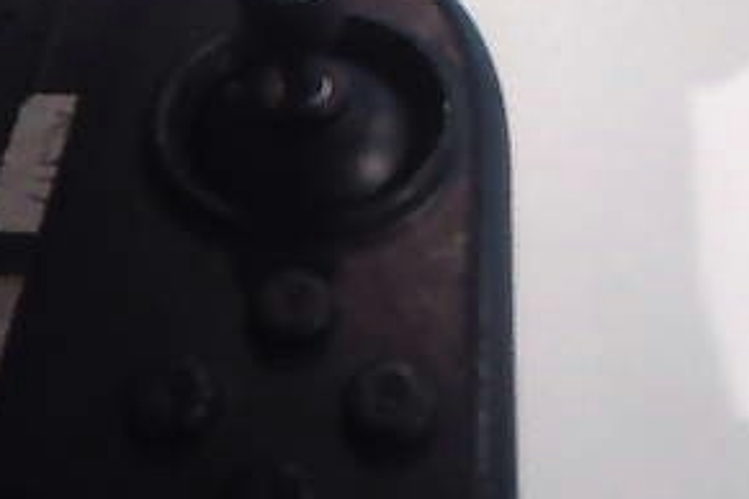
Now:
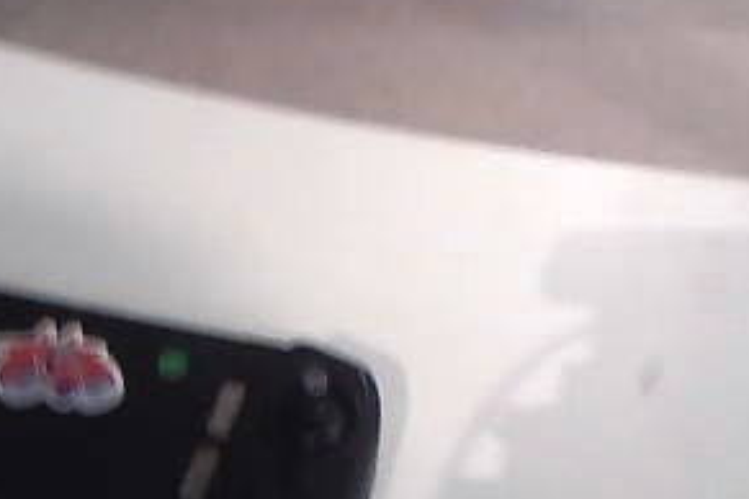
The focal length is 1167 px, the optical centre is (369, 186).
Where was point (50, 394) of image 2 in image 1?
out of view
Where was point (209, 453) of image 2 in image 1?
out of view
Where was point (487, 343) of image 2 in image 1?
out of view
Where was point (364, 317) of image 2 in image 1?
out of view
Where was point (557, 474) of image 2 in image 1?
out of view
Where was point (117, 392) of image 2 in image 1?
out of view
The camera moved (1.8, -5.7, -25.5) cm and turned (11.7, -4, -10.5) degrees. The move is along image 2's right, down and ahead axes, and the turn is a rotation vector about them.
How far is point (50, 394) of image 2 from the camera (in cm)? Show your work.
Match in image 1: out of view, so can't triangulate
Estimated depth ≈ 38.8 cm
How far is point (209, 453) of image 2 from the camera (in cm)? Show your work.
Match in image 1: out of view, so can't triangulate
Estimated depth ≈ 37.1 cm
